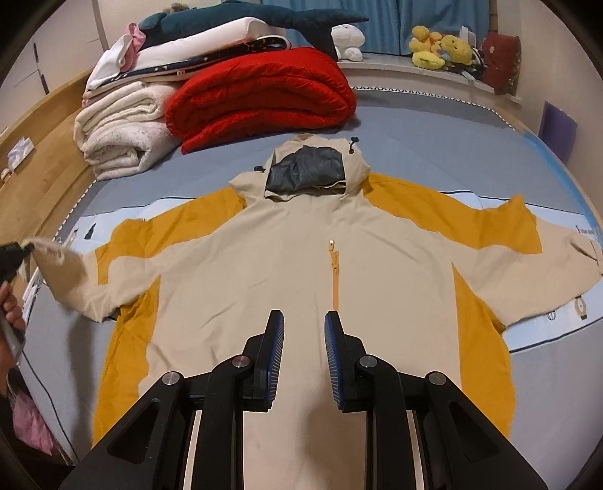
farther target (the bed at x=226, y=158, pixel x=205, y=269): bed at x=226, y=158
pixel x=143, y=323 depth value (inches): 12
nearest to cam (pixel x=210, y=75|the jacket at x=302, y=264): jacket at x=302, y=264
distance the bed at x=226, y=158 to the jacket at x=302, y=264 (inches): 17
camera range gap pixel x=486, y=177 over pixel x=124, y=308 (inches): 5
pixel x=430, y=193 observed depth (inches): 15
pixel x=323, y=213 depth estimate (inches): 15
